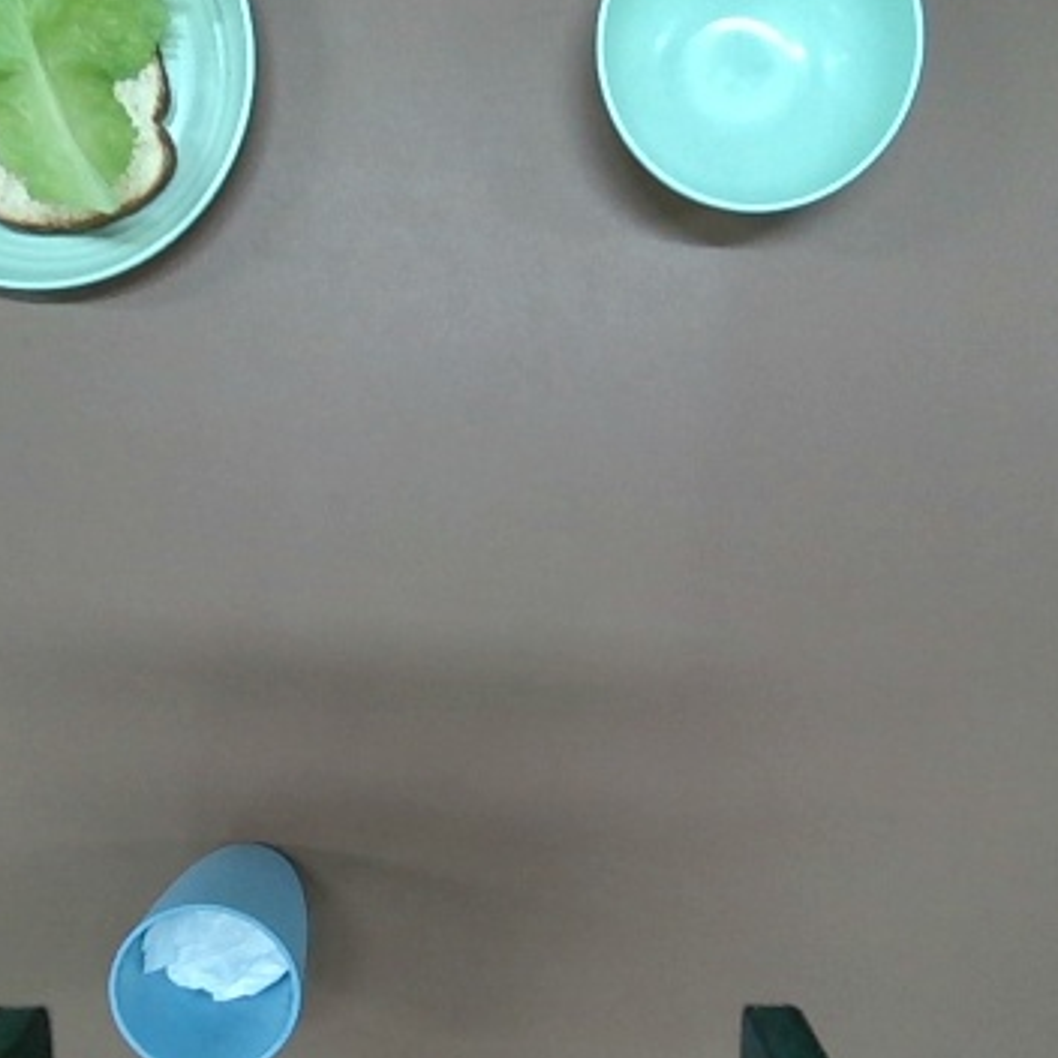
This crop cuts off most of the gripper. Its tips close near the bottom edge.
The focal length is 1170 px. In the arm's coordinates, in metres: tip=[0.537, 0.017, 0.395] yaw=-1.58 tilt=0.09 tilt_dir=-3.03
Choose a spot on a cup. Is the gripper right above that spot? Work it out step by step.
Cup: at (208, 1041)
Where the gripper would land: (443, 569)
Error right in the picture ≈ -0.107 m
Error up in the picture ≈ -0.195 m
Picture right, in the arm's axes = (cos(yaw), sin(yaw)) = (cos(-1.58), sin(-1.58)) = (-0.009, -1.000)
Picture up, in the arm's axes = (-sin(yaw), cos(yaw)) = (1.000, -0.009)
Move = error right × picture right + error up × picture up = -0.107 × (-0.009, -1.000) + (-0.195) × (1.000, -0.009) = (-0.194, 0.109) m
New position = tip + move = (0.537, 0.017) + (-0.194, 0.109) = (0.343, 0.126) m
Distance to move = √((-0.194)² + 0.109²) = 0.223 m
Lined up (within 0.02 m)? 0.223 ≥ 0.02, so no
